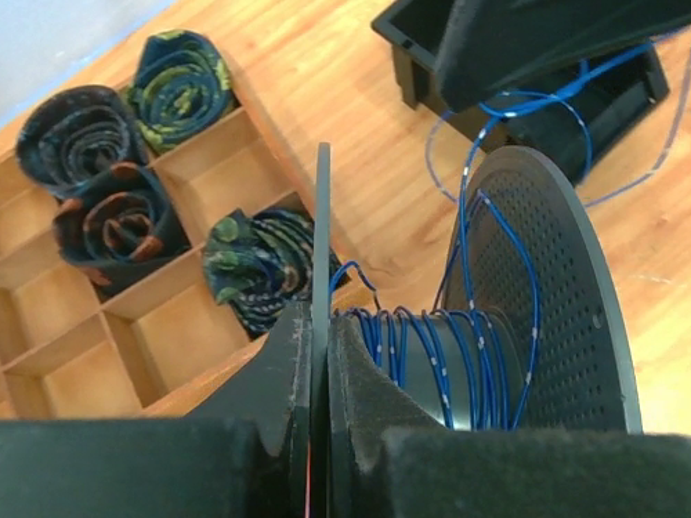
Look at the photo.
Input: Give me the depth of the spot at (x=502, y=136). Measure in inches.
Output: 16.0 in or so.
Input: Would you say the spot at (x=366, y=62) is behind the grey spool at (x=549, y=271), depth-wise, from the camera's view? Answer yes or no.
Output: yes
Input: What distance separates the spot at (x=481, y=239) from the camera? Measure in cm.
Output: The depth is 20.8 cm.
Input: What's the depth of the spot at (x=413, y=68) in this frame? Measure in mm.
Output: Close to 433 mm.
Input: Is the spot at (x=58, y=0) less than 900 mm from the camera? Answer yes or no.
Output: yes
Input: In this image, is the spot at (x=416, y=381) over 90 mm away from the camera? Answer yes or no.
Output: yes
